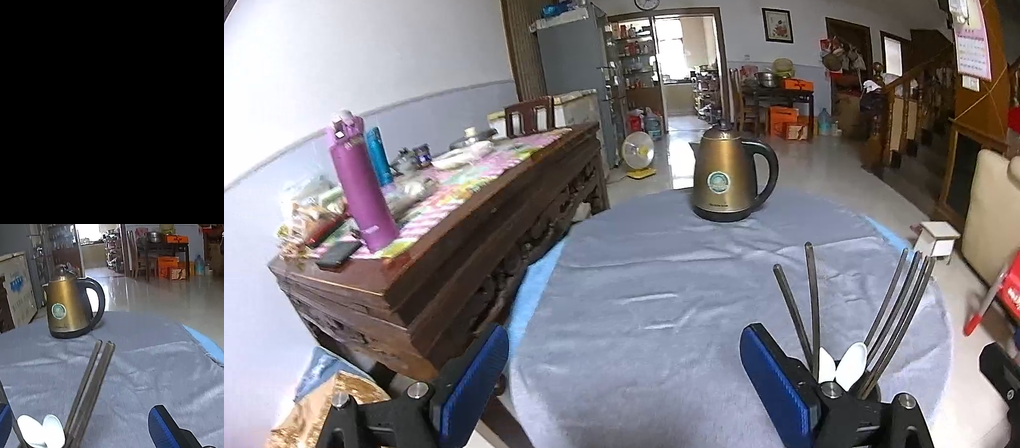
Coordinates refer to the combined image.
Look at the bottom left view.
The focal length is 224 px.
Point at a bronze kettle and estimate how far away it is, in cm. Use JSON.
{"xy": [71, 308], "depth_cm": 70.3}
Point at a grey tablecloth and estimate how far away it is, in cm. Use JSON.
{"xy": [147, 381], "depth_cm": 47.6}
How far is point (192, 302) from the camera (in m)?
2.61
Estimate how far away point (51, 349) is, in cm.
68.3
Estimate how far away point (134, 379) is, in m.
0.49
